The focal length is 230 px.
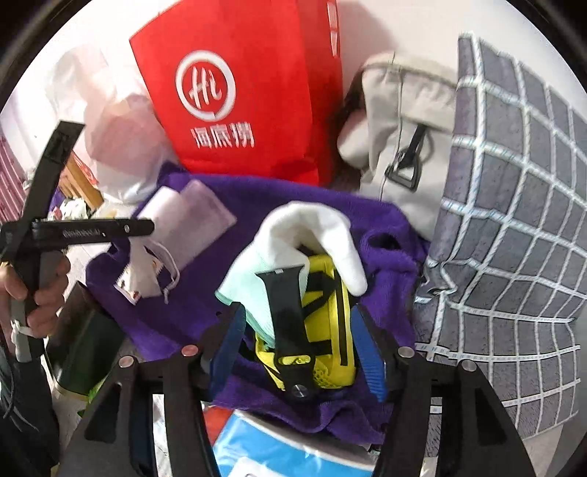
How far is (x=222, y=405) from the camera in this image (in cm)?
11.7

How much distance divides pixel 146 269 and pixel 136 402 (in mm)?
212

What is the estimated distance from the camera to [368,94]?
0.16 metres

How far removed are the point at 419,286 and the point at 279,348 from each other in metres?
0.12

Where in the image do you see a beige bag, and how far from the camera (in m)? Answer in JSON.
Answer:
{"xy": [400, 146], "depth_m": 0.177}

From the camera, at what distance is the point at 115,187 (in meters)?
0.28

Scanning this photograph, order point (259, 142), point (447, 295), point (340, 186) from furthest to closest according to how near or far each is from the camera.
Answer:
1. point (340, 186)
2. point (259, 142)
3. point (447, 295)

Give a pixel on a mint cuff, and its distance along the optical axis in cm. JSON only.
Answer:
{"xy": [315, 234], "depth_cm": 16.1}

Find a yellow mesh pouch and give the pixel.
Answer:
(330, 330)

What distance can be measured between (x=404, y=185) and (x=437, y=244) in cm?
7.4

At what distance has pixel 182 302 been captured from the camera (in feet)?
0.67

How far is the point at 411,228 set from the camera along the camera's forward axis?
192 millimetres

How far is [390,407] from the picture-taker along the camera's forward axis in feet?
0.35

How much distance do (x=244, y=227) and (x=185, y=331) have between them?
131 millimetres

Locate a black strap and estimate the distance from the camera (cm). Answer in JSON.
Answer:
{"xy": [285, 315], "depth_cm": 14.1}

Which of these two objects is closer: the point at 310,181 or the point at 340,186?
the point at 310,181

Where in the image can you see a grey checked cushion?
[514,219]

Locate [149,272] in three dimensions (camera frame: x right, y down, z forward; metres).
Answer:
(-0.168, 0.026, 0.215)

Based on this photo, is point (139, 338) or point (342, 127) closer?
point (139, 338)

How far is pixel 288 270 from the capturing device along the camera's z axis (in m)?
0.14

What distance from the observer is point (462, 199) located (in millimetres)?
111

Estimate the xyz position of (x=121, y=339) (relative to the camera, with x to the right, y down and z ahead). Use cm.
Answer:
(-19.8, 10.0, 18.0)
